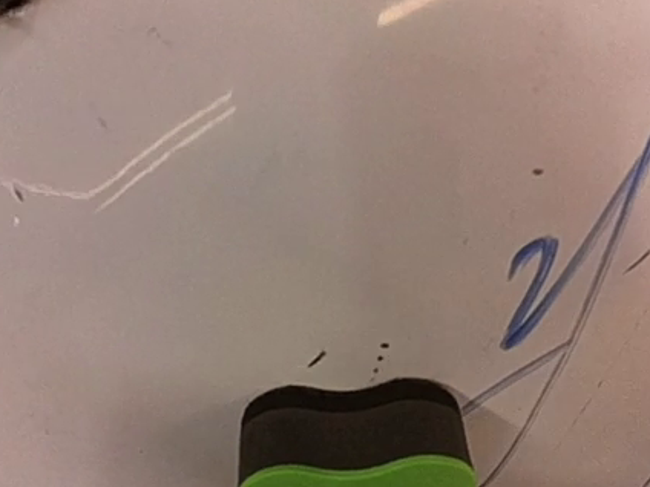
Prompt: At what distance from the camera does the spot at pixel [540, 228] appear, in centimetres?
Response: 7.1 cm.

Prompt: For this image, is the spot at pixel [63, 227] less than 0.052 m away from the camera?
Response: No.

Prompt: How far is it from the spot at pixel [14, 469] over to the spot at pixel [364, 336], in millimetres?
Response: 85 mm.

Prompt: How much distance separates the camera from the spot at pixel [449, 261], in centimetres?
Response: 7.4 cm.

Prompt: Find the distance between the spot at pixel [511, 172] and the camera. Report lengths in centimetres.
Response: 6.7 cm.

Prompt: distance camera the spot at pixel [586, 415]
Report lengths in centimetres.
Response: 9.1 cm.

